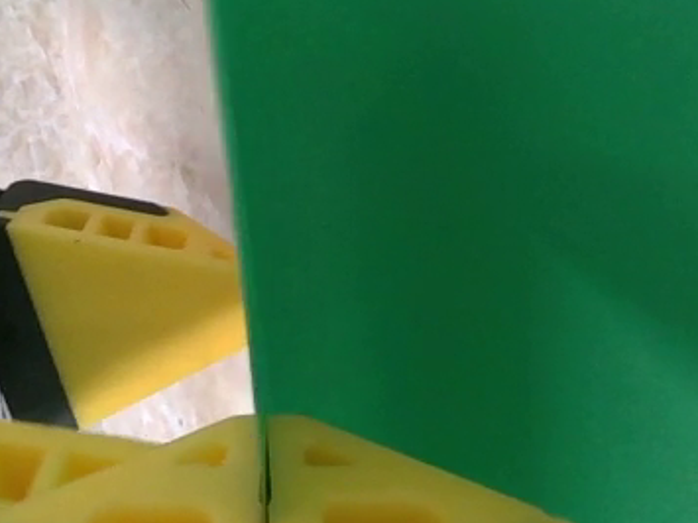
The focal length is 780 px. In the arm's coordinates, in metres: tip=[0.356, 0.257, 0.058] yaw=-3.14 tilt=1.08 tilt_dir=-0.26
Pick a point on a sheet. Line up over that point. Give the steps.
Sheet: at (561, 113)
Spot straight below the gripper: (535, 363)
Error right in the image ≈ 0.002 m
Error up in the image ≈ 0.038 m
Image right, in the arm's axes = (cos(yaw), sin(yaw)) = (cos(-3.14), sin(-3.14)) = (-1.000, -0.002)
Image up, in the arm's axes = (-sin(yaw), cos(yaw)) = (0.002, -1.000)
Move = error right × image right + error up × image up = 0.002 × (-1.000, -0.002) + 0.038 × (0.002, -1.000) = (-0.002, -0.038) m
Goal = tip + move = (0.356, 0.257) + (-0.002, -0.038) = (0.354, 0.219) m
Length of the move = √((-0.002)² + (-0.038)²) = 0.038 m
Already lined up (within 0.02 m)? 0.038 ≥ 0.02, so no
